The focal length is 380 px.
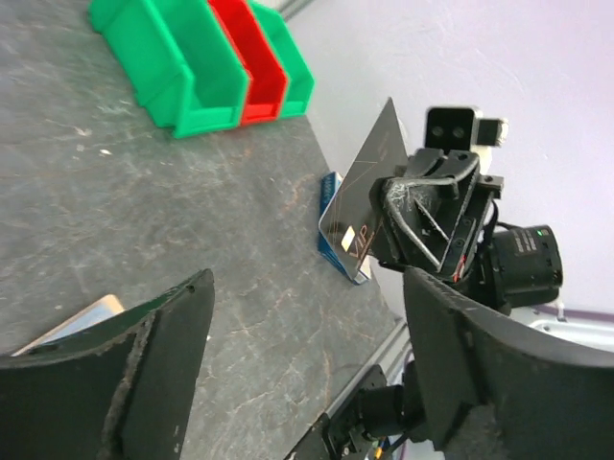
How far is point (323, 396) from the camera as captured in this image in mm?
484

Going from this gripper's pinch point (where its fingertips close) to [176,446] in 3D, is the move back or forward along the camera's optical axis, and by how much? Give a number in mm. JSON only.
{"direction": "back", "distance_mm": 43}

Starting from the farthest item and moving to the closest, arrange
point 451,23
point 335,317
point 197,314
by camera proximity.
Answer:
1. point 451,23
2. point 335,317
3. point 197,314

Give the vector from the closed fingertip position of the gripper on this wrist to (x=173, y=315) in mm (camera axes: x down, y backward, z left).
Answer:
(4, 46, 36)

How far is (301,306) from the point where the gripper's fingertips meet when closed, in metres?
0.382

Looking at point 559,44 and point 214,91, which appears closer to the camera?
point 214,91

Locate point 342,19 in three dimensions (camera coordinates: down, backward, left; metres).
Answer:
(-0.448, -0.791, -0.062)

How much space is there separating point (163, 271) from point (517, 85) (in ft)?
2.155

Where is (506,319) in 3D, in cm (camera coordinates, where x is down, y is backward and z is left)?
(2.2, -9.4, -4.9)

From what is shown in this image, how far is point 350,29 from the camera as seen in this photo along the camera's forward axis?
2.575 ft

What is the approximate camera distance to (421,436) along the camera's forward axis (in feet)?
1.484

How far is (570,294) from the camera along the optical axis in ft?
2.145

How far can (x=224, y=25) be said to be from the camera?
1.875 ft

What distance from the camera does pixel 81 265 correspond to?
297mm

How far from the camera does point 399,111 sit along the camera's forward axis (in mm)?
753

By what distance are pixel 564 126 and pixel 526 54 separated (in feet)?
0.465

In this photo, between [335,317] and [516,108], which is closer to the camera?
[335,317]

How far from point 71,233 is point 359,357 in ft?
1.462

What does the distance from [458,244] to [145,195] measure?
296mm

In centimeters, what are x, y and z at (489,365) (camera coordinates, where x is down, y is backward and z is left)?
(2.8, -7.7, -3.6)

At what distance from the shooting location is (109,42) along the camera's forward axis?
40.7 cm

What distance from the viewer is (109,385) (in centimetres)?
7.2

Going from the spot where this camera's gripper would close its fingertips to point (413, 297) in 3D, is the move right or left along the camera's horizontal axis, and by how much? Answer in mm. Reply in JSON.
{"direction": "right", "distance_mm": 38}

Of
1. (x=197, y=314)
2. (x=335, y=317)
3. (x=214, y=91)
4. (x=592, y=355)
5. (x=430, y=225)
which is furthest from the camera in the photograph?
(x=335, y=317)

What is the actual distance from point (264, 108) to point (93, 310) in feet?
1.235

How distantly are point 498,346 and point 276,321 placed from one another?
0.409 meters

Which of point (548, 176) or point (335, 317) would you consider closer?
point (335, 317)
